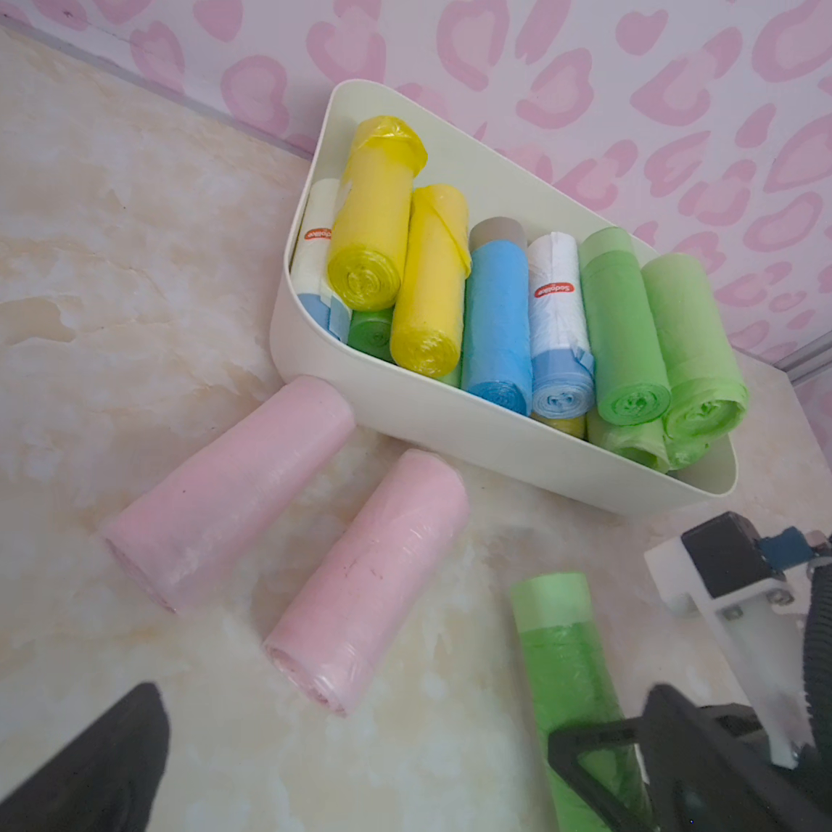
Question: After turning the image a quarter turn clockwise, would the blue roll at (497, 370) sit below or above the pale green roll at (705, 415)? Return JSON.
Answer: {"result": "above"}

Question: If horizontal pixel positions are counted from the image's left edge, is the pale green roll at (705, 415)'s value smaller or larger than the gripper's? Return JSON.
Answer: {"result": "larger"}

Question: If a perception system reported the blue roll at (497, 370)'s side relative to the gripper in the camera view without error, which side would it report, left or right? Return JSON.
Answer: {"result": "right"}

